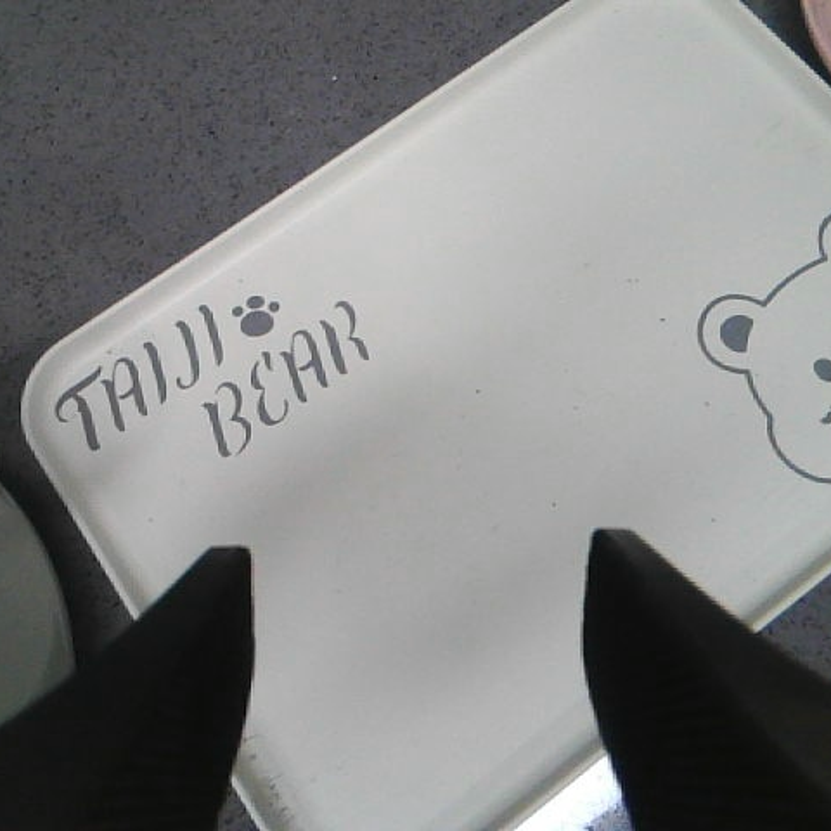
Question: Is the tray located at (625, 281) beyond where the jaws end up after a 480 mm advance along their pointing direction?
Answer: No

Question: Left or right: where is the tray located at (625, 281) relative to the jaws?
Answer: Pretty sure it's right.

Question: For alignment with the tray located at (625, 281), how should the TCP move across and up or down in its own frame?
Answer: Move 98 mm to the right and 27 mm down.

